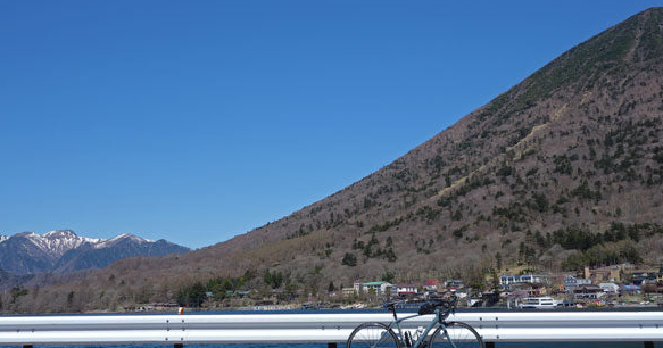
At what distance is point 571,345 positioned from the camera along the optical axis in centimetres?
3717

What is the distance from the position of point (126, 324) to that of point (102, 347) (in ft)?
101

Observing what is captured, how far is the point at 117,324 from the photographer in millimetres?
11043

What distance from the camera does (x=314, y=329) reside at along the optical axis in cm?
1085

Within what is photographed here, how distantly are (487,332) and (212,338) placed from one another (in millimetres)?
4993

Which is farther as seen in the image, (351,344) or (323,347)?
(323,347)

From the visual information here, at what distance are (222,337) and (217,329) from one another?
22 centimetres

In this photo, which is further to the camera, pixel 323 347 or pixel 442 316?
pixel 323 347

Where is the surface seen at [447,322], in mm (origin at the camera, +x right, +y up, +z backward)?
(2072, -2652, -10552)

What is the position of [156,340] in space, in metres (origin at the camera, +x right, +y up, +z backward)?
(-3.20, -3.05, -10.98)

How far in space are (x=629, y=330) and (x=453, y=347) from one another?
3.21m

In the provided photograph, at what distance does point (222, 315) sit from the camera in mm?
11128

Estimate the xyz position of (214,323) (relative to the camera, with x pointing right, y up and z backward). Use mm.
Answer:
(-2155, -2760, -11024)

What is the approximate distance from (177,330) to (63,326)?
2138 millimetres

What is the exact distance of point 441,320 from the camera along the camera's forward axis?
1059 cm

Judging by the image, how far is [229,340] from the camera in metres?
10.9

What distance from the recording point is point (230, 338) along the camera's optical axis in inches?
426

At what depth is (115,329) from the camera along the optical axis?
11.1 m

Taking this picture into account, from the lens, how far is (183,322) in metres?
11.2

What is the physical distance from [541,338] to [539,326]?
0.24 meters

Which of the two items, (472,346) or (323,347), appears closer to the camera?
(472,346)
